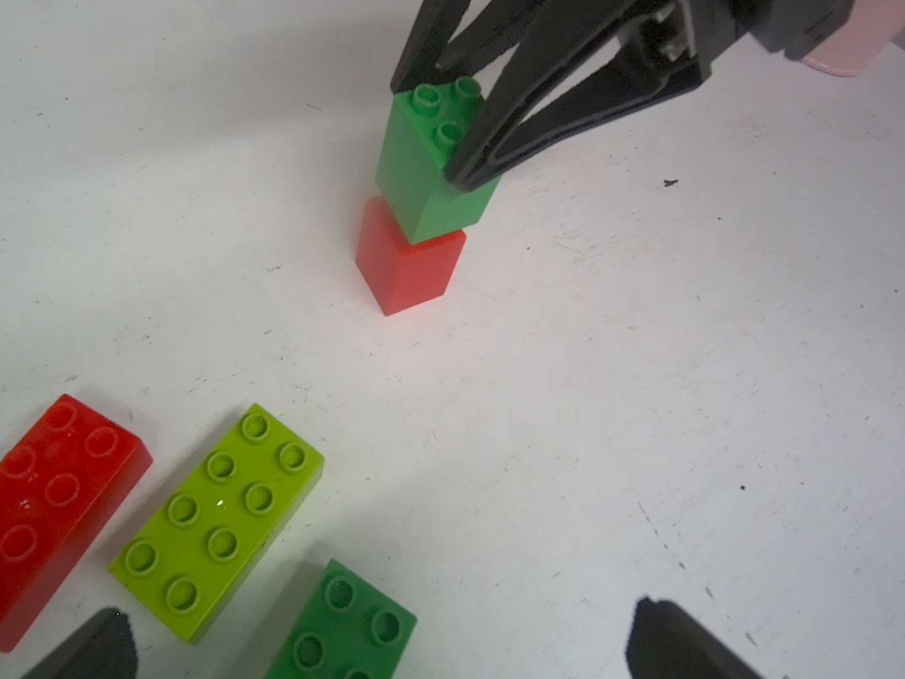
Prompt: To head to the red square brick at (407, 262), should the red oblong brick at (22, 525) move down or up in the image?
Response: Up.

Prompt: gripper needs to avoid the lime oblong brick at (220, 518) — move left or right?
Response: Right.

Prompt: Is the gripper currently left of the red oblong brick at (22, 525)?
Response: No.

